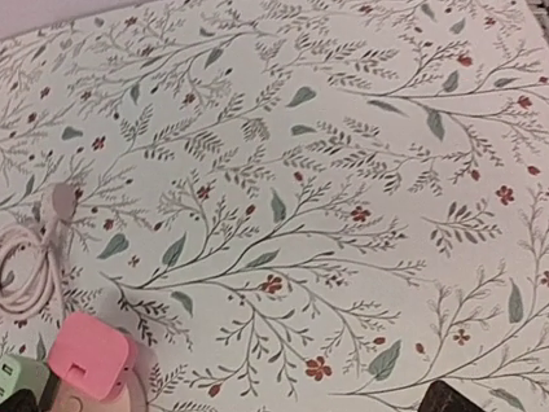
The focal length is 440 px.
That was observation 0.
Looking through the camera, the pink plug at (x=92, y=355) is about 11.5 inches away.
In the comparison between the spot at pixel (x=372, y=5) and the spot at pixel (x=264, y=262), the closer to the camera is the spot at pixel (x=264, y=262).
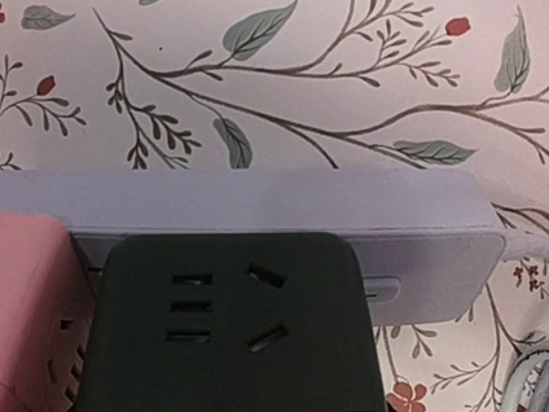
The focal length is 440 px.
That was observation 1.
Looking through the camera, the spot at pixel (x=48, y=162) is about 6.9 inches away.
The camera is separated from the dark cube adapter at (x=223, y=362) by 2.8 inches.
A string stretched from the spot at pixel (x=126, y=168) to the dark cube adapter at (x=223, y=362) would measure 4.6 inches.
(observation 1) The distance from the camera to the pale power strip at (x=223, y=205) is 4.2 inches.
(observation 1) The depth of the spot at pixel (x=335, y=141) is 6.0 inches.
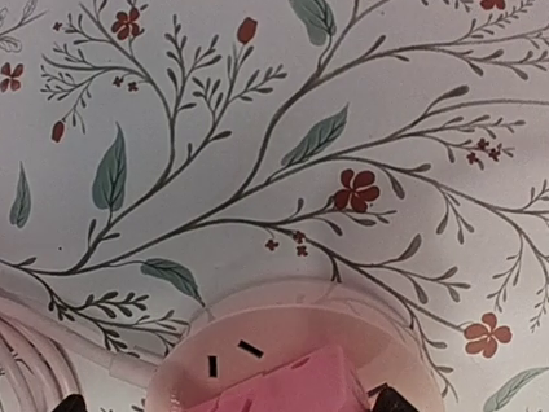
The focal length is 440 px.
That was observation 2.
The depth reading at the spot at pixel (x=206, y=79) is 5.9 inches.
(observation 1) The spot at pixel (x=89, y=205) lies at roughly 4.2 inches from the camera.
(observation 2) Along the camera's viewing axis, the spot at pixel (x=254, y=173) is 5.9 inches out.
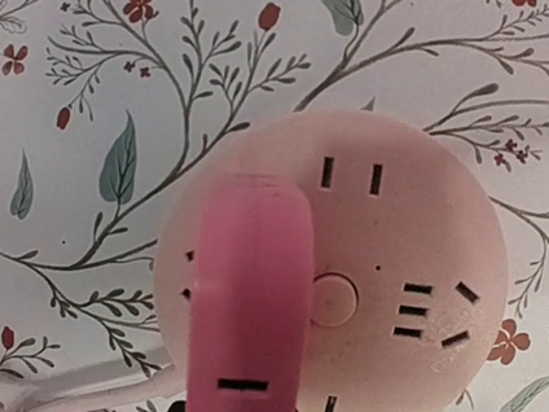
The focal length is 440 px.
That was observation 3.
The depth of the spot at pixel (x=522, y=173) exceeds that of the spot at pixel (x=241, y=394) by 2.9 inches.
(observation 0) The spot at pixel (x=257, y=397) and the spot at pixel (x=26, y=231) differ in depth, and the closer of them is the spot at pixel (x=257, y=397).
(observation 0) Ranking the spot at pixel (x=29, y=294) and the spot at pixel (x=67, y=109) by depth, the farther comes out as the spot at pixel (x=67, y=109).
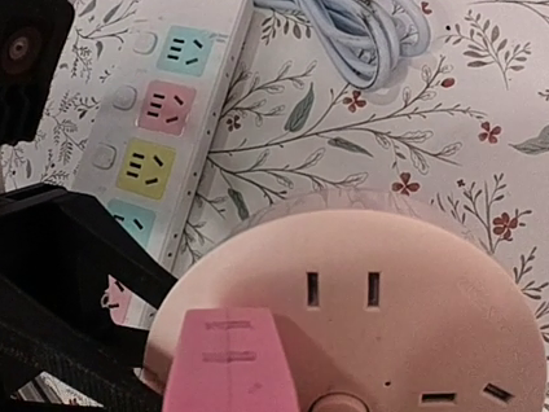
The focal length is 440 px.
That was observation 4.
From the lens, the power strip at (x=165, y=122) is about 10.8 inches away.
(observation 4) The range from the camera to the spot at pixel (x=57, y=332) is 3.7 inches.
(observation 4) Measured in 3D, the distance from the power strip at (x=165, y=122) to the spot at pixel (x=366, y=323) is 8.6 inches.
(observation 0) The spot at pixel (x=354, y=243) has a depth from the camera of 13.7 inches.
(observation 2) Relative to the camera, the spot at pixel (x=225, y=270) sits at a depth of 6.1 inches.
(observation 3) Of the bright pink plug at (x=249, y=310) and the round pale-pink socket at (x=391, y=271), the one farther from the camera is the round pale-pink socket.
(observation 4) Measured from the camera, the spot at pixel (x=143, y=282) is 5.4 inches away.
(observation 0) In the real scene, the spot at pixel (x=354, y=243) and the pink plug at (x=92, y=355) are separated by 8.6 inches, point to point.
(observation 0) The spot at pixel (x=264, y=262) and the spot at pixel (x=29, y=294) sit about 9.1 inches from each other.
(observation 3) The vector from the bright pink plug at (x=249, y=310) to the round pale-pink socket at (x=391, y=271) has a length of 2.6 inches.
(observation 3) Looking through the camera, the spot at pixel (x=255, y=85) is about 5.5 inches away.
